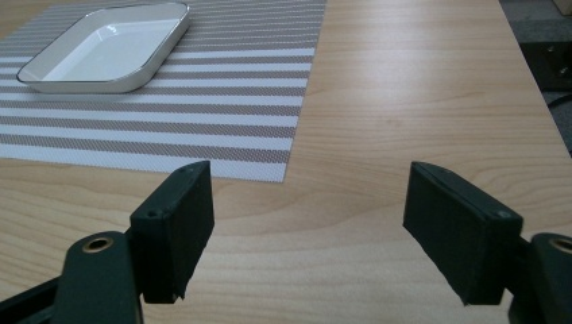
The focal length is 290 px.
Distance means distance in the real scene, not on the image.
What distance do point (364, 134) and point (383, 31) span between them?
13.3 cm

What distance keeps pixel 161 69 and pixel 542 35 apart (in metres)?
1.672

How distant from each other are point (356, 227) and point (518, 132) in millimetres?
122

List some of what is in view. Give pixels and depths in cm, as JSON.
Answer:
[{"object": "mat", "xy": [203, 115], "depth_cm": 24.0}]

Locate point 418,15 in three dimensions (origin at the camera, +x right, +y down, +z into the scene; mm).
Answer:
(129, -142, 283)

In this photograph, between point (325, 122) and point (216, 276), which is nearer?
point (216, 276)

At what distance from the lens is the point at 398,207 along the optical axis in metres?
0.165

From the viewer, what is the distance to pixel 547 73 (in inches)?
45.24

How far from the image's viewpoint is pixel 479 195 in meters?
0.074

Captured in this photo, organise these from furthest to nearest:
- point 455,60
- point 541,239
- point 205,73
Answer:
1. point 205,73
2. point 455,60
3. point 541,239

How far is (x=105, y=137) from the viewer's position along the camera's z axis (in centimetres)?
24.2

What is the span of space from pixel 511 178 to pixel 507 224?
0.128 m

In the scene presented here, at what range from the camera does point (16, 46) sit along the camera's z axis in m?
0.386

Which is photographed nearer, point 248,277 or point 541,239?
point 541,239

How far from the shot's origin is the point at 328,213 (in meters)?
0.169

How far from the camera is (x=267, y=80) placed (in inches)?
10.05

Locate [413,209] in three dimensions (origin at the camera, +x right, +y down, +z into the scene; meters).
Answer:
(0.041, 0.015, 0.093)

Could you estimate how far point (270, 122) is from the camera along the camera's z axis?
22.2cm
